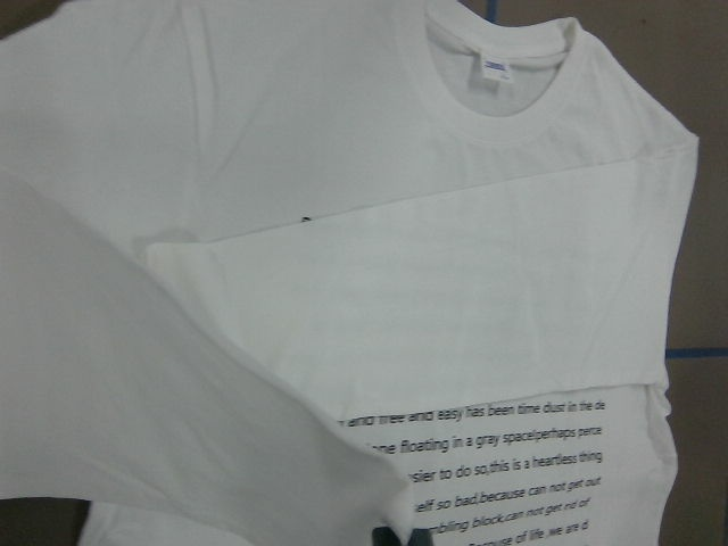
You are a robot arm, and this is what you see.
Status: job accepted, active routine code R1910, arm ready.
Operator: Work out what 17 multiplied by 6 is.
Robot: 102
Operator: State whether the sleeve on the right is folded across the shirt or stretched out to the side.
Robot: folded across the shirt
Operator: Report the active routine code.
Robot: The active routine code is R1910.
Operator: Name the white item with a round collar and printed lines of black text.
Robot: a T-shirt
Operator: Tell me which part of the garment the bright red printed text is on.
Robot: The printed text is black, not red; it's on the body.
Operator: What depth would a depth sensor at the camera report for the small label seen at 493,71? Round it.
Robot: 44 cm
